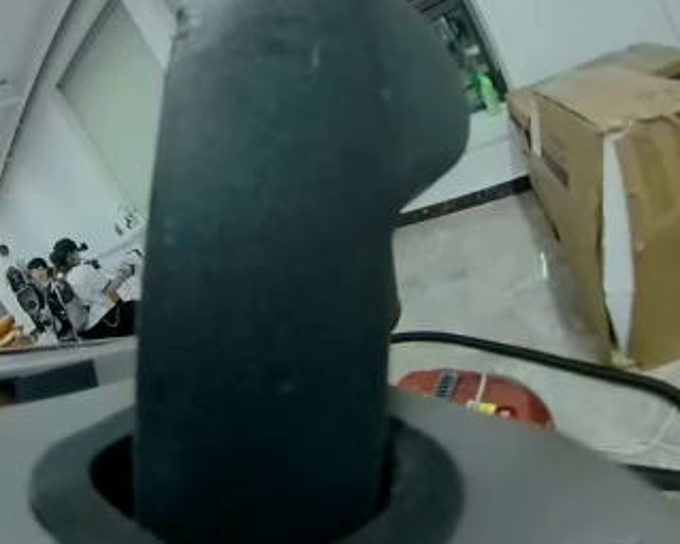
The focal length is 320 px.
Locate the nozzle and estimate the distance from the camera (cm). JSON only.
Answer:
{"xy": [273, 184], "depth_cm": 5.4}

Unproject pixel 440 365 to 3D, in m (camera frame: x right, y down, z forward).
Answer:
(0.346, 0.324, 1.141)

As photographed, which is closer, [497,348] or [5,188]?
[497,348]

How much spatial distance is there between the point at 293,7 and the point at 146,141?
2.881 metres

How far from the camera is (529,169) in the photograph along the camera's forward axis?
4.752ft

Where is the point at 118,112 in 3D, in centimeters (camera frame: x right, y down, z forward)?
(-189.5, -135.1, 210.0)

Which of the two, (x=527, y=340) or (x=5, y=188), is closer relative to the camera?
(x=527, y=340)

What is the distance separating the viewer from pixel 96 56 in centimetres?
180.1

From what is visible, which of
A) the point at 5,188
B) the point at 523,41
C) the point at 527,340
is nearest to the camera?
the point at 527,340

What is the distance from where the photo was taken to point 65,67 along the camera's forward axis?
6.039 feet

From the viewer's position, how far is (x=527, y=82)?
1.317 metres

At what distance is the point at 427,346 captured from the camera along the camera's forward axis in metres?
1.231

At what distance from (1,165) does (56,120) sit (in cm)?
198.0

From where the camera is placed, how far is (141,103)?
2.001 m

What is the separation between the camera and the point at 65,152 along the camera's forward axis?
2381 mm

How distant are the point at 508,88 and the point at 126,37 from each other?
8.759 feet

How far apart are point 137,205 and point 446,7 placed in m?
3.052

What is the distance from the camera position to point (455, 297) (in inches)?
53.47
